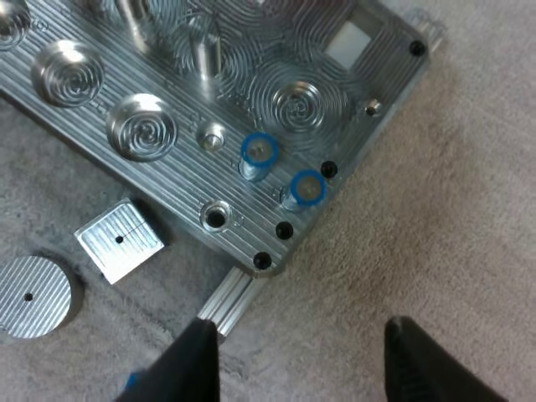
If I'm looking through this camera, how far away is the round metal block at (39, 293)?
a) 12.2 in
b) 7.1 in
a) 12.2 in
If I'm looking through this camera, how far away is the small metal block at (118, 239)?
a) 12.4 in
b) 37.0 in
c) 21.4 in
a) 12.4 in
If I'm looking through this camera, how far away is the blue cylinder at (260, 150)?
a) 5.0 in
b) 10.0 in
b) 10.0 in
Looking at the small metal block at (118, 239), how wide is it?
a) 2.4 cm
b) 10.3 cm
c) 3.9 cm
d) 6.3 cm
c) 3.9 cm
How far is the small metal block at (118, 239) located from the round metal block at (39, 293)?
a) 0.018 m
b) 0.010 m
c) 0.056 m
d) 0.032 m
c) 0.056 m
